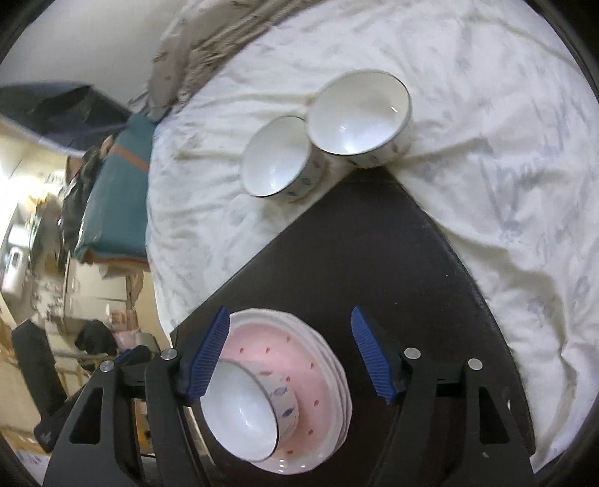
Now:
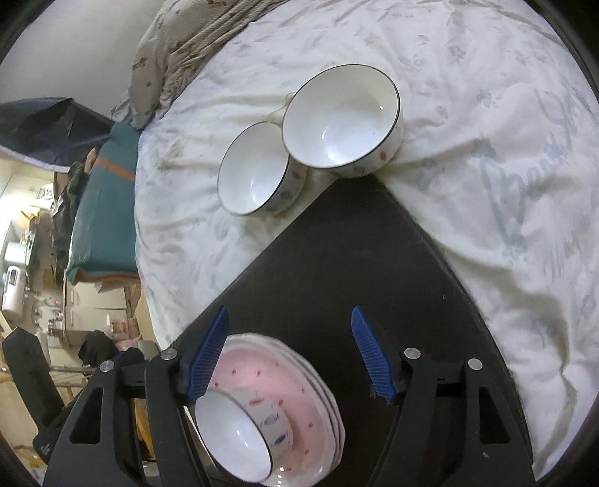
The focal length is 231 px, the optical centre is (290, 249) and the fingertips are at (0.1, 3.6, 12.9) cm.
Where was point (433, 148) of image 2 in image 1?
[438, 145]
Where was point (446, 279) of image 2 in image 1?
[448, 260]
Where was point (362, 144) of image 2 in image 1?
[378, 137]
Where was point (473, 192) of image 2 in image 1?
[472, 183]
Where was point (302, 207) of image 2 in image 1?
[319, 194]
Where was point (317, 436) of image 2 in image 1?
[322, 413]
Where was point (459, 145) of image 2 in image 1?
[461, 143]
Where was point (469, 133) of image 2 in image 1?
[470, 133]
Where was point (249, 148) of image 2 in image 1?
[271, 139]
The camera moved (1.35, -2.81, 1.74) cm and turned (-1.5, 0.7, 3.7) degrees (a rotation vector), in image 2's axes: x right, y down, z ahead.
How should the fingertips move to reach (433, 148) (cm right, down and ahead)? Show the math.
Match in image 1: (438, 145)
Lens distortion: too large to triangulate
Estimated depth: about 15.3 cm
Right of the camera: about 12.0 cm
Down from the camera: about -8.5 cm
Offset = (right, down, depth) - fingertips = (12.0, -8.5, 15.3) - (0.1, 3.6, 12.9) = (11.9, -12.1, 2.4) cm
Between the fingers? no
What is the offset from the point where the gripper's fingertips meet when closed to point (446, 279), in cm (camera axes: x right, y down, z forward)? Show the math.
Match in image 1: (448, 260)
Lens distortion: too large to triangulate
Estimated depth: about 15.3 cm
Right of the camera: about 12.4 cm
Down from the camera: about 2.4 cm
Offset = (right, down, depth) - fingertips = (12.4, 2.4, 15.3) - (0.1, 3.6, 12.9) = (12.3, -1.2, 2.4) cm
Between the fingers? no
